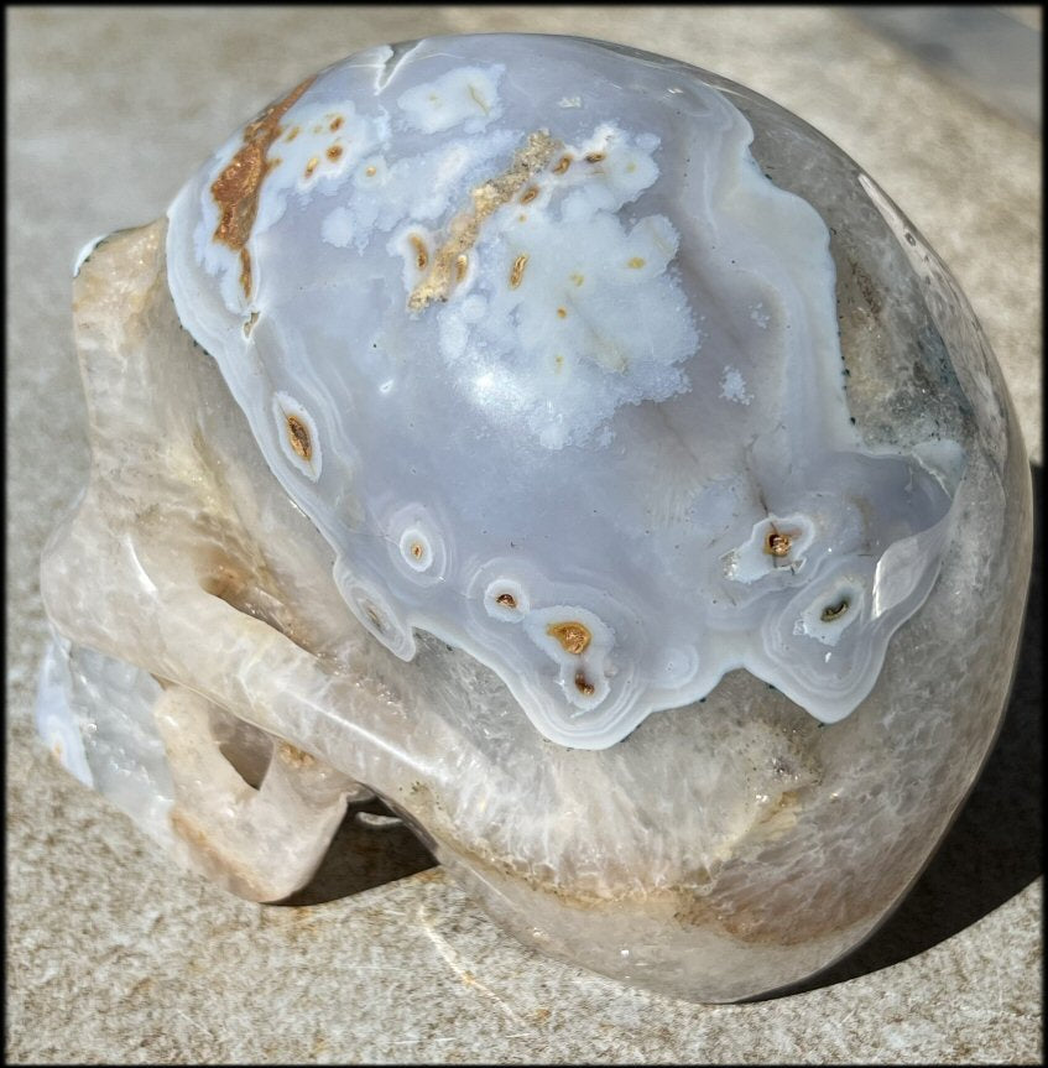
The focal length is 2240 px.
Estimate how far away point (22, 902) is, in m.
0.361
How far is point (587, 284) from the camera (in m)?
0.285
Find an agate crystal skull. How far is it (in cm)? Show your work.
Position in the image: (543, 511)
Opposite edges: (76, 296), (996, 719)
Size in pixels = √((996 - 76)² + (719 - 296)²) = 1013 px
Physical size ≈ 13.5 cm
Depth = focal length × physical size / size in pixels = 2240 × 13.5 / 1013 = 29.9 cm
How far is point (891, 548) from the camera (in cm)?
28.8
